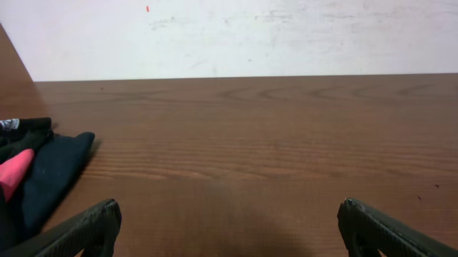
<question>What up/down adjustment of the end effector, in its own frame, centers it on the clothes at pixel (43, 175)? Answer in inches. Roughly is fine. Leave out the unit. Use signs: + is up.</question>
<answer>-4</answer>
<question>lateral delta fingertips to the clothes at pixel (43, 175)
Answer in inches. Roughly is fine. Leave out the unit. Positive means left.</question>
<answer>9</answer>
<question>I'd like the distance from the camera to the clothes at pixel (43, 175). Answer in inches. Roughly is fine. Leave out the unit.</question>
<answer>12</answer>
